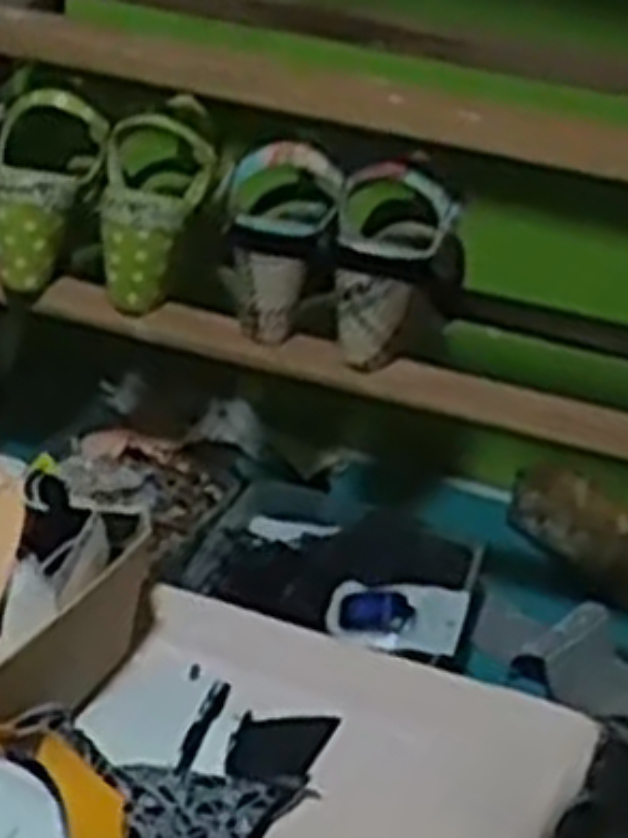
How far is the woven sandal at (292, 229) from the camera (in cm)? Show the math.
Edge pixels: (314, 145), (244, 333)
True size: about 13.9 cm
Size in the image = sqrt((314 - 244)^2 + (333 - 145)^2) = 201 px
Focal length: about 1530 px
Distance = focal length * true size / size in the image = 1530 * 13.9 / 201 = 105.8 cm
